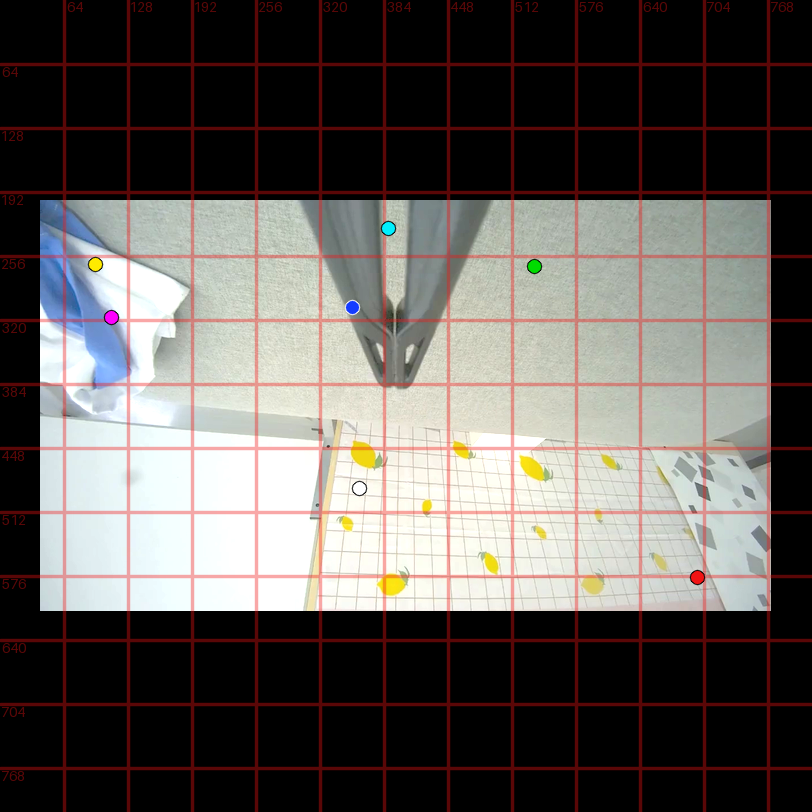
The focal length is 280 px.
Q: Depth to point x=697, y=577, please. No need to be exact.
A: ~861 mm.
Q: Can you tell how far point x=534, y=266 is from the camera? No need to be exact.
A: ~217 mm.
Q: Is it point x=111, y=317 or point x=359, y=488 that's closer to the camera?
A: Point x=111, y=317.
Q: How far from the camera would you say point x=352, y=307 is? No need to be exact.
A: ~74 mm.
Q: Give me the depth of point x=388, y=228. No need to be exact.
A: ~199 mm.
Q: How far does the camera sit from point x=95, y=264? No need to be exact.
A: ~207 mm.
